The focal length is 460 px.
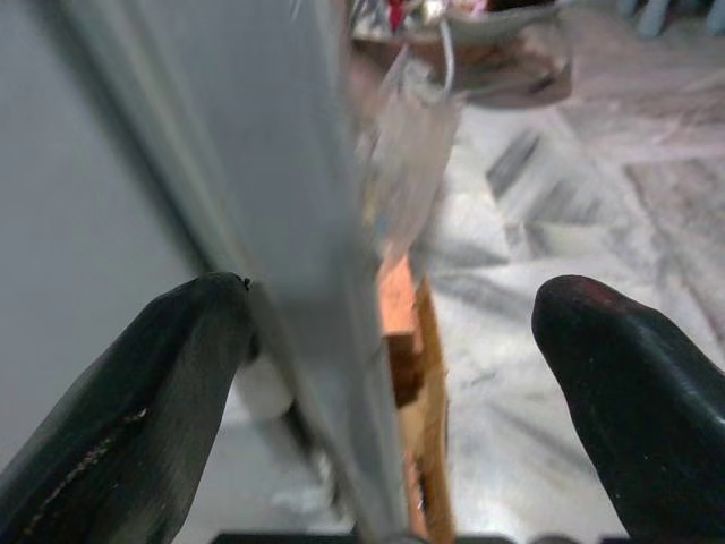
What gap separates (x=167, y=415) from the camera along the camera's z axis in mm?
65

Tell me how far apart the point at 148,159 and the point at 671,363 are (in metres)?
0.090

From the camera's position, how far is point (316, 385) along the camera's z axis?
157 mm

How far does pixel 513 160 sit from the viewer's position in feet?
4.073

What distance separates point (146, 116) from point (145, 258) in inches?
1.19

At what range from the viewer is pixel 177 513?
7.3cm

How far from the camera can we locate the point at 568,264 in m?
0.996

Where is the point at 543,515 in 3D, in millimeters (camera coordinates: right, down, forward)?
(270, 370, 701)

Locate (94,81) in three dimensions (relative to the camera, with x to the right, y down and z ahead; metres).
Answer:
(-0.044, -0.031, 0.075)

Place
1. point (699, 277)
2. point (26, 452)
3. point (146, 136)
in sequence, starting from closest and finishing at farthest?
point (26, 452) → point (146, 136) → point (699, 277)

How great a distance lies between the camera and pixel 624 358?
2.83 inches

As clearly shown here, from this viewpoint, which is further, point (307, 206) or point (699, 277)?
point (699, 277)

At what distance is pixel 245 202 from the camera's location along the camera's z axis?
95 mm

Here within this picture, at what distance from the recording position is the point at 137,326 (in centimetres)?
7.3

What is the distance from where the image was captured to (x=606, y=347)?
0.076 metres

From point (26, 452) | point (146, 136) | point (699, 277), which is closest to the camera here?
point (26, 452)

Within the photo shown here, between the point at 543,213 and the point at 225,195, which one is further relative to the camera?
the point at 543,213

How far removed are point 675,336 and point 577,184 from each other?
1217mm

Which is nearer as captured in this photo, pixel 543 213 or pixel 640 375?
pixel 640 375

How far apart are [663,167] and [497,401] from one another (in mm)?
812

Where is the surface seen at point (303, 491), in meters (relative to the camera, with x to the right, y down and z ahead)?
(-0.030, 0.104, 0.220)

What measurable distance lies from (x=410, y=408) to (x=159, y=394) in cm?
77.2

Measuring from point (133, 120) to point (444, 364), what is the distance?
0.834 metres
